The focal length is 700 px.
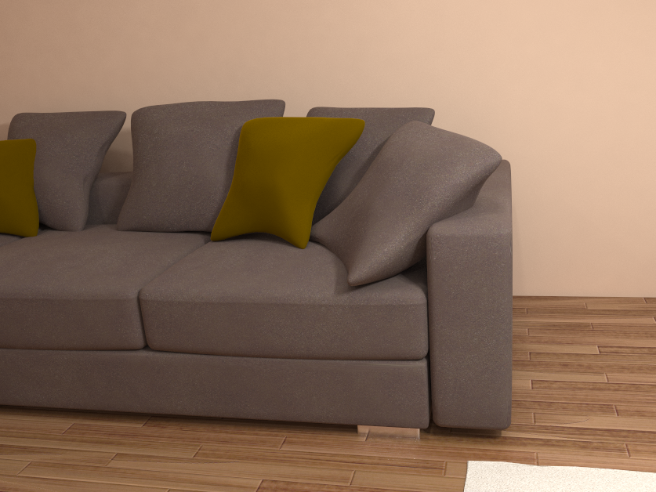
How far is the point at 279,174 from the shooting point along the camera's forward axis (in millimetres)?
2704

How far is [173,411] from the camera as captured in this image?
8.42ft

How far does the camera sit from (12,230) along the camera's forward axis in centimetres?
335

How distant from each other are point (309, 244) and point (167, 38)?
1.63 m

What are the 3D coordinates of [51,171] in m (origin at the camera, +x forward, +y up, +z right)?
(3.41, 0.36, -1.34)

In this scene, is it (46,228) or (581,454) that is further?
(46,228)

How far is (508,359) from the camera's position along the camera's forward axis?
221cm

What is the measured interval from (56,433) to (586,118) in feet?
8.82

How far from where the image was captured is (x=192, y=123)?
3.16 meters

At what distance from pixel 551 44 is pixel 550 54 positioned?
0.05 meters

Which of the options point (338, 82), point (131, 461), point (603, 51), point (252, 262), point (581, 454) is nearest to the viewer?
point (581, 454)

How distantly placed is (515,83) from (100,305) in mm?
2140

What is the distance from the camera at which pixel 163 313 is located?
2.45m

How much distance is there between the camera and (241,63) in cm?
362

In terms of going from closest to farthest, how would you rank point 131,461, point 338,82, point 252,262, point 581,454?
point 581,454 → point 131,461 → point 252,262 → point 338,82

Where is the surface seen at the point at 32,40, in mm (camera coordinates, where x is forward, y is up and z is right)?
(3866, 1126, -1618)

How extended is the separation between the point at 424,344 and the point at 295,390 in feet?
1.61

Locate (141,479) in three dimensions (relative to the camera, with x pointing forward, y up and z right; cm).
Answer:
(228, -77, -61)

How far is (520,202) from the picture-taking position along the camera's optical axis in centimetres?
348

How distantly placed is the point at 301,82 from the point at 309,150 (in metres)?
0.98

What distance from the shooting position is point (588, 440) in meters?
2.29

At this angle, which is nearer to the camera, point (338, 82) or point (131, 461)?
point (131, 461)

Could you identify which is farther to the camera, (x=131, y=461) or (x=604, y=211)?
(x=604, y=211)
